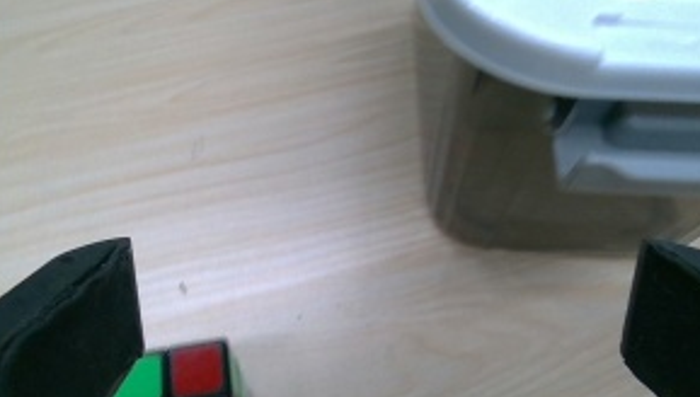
the lidded white box at (657, 25) distance from lens - 0.135 meters
the table at (287, 185) distance from lens - 0.266 meters
the point at (398, 371) distance from lens - 0.215 meters
the point at (214, 332) distance from lens - 0.221 meters
the point at (132, 199) distance from lens - 0.259 meters
